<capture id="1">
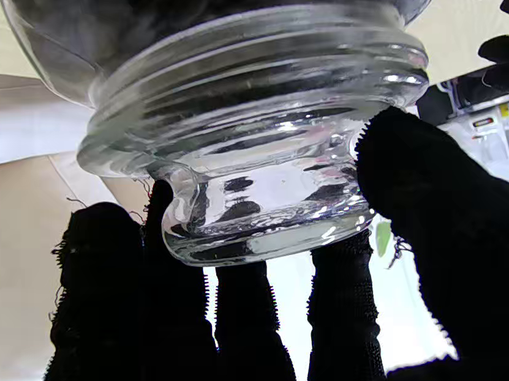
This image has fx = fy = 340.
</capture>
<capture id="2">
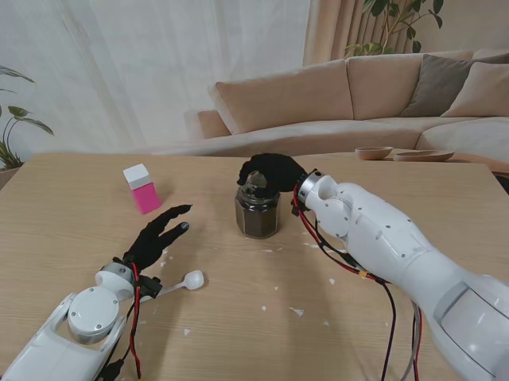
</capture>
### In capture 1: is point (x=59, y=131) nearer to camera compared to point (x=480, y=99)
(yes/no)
yes

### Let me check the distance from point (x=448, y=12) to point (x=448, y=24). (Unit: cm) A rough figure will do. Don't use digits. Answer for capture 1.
four centimetres

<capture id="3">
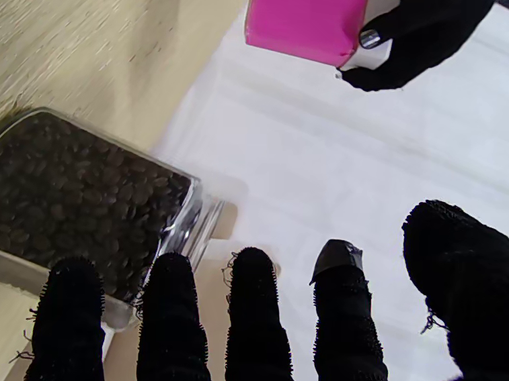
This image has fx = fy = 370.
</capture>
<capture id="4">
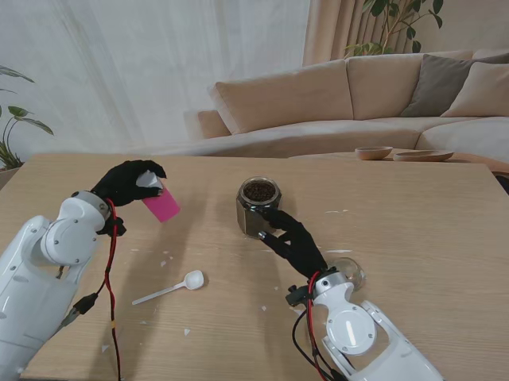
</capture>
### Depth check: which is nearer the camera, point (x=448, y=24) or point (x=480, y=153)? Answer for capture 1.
point (x=448, y=24)

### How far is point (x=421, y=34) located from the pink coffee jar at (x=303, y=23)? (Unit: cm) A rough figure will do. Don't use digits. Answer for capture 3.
eleven centimetres

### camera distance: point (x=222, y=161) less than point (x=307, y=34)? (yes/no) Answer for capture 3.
no

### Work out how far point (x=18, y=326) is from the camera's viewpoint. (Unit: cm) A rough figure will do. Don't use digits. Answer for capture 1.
thirty-one centimetres

